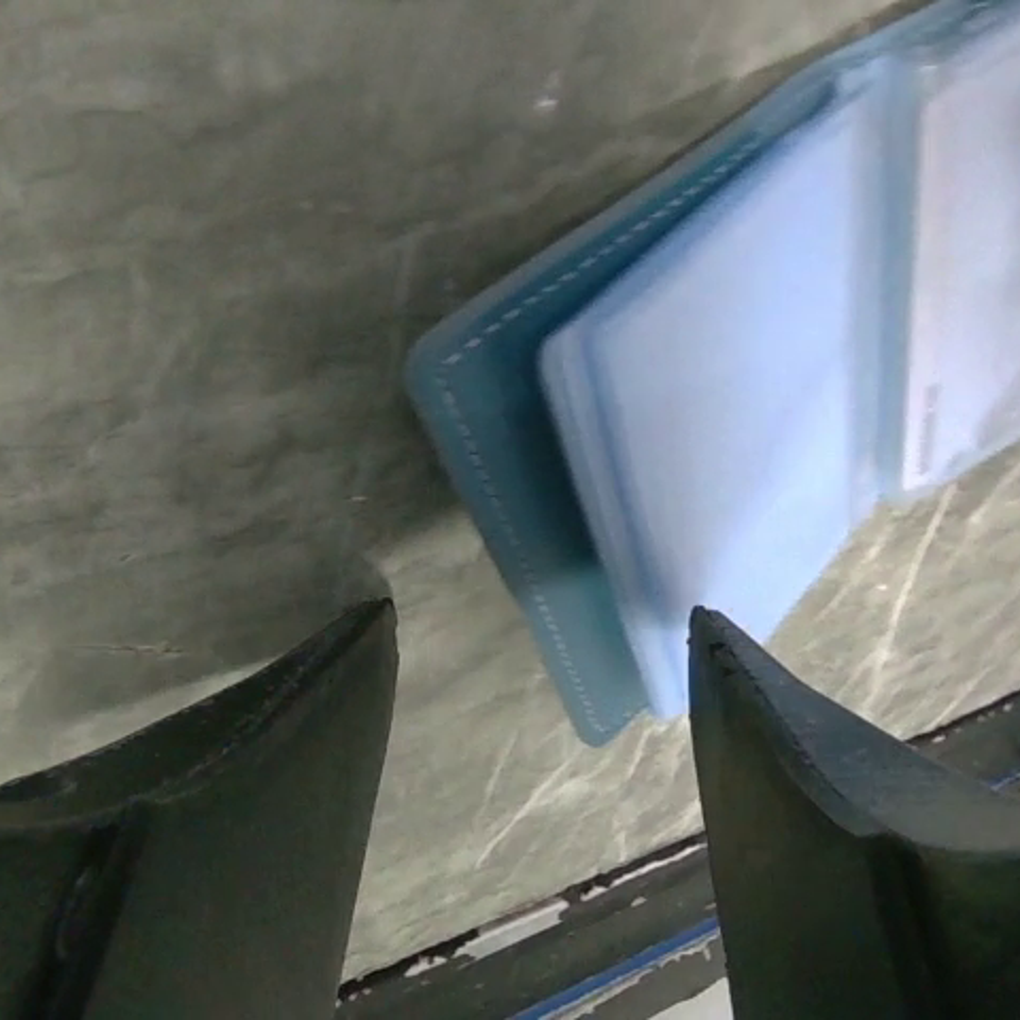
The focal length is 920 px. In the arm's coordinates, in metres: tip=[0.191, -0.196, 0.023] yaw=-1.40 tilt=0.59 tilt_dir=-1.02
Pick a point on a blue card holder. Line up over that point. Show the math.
Blue card holder: pixel (538, 372)
Where the gripper would land: (540, 623)
Offset right in the picture ≈ -0.003 m
Offset up in the picture ≈ 0.050 m
Picture right, in the arm's axes = (cos(yaw), sin(yaw)) = (cos(-1.40), sin(-1.40)) = (0.170, -0.985)
Picture up, in the arm's axes = (-sin(yaw), cos(yaw)) = (0.985, 0.170)
Move = offset right × picture right + offset up × picture up = -0.003 × (0.170, -0.985) + 0.050 × (0.985, 0.170) = (0.049, 0.011) m
New position = tip + move = (0.191, -0.196) + (0.049, 0.011) = (0.240, -0.185) m
Length of the move = √(0.049² + 0.011²) = 0.050 m
Already lined up (within 0.02 m)? 0.050 ≥ 0.02, so no
